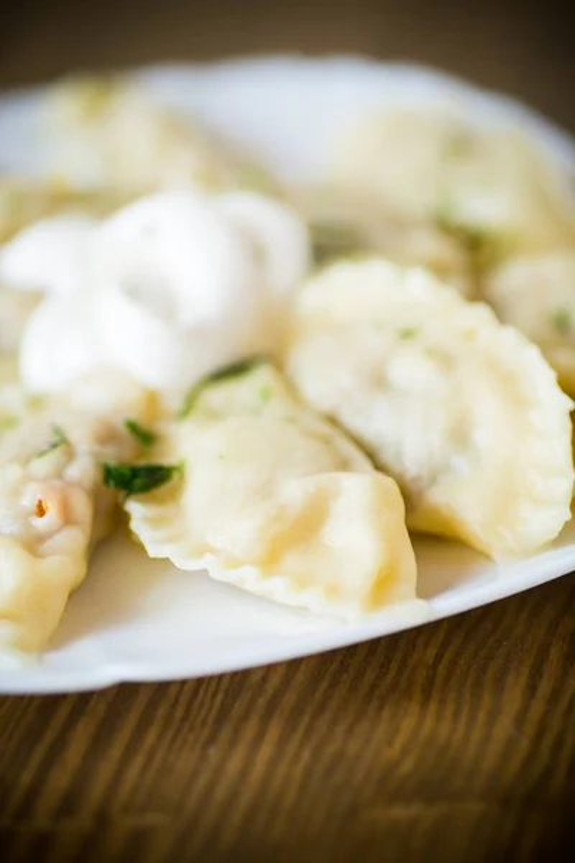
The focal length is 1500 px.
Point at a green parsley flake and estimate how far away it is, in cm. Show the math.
Pixel: (219, 379)
Edge pixels: (178, 413), (266, 357)
Size in pixels = √((266 − 178)² + (413 − 357)²) = 104 px
True size ≈ 2.4 cm
Distance = focal length × true size / size in pixels = 1500 × 2.4 / 104 = 34.6 cm
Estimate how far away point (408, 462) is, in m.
0.320
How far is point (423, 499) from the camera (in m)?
0.315
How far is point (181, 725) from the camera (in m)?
0.283
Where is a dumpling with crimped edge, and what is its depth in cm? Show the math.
Pixel: (275, 501)
Edge pixels: (168, 429), (413, 593)
Size in pixels = √((413 − 168)² + (593 − 429)²) = 295 px
True size ≈ 6.0 cm
Distance = focal length × true size / size in pixels = 1500 × 6.0 / 295 = 30.5 cm
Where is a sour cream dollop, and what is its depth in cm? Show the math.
Pixel: (164, 289)
Edge pixels: (23, 338), (308, 243)
Size in pixels = √((308 − 23)² + (338 − 243)²) = 300 px
True size ≈ 7.0 cm
Distance = focal length × true size / size in pixels = 1500 × 7.0 / 300 = 35.0 cm
